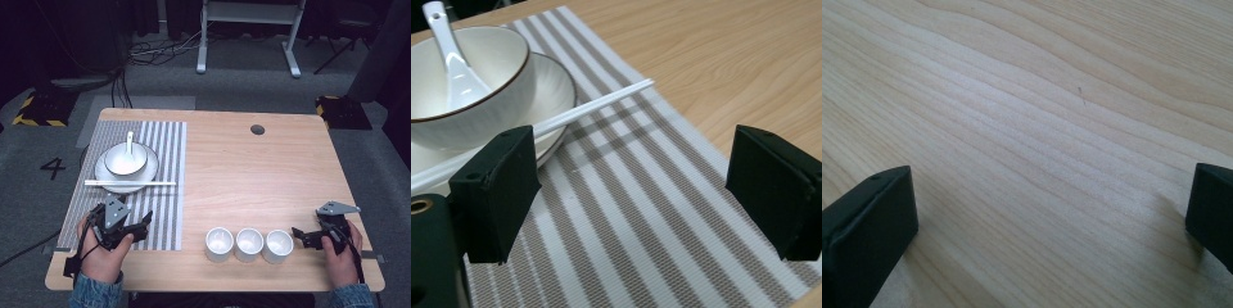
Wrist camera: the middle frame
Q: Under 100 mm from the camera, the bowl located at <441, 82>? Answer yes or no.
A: no
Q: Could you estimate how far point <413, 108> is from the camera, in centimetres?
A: roughly 21.9 cm
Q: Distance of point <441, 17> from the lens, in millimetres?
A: roughly 228 mm
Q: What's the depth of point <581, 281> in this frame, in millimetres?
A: roughly 172 mm
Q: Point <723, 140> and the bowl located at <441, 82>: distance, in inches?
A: roughly 9.6 in
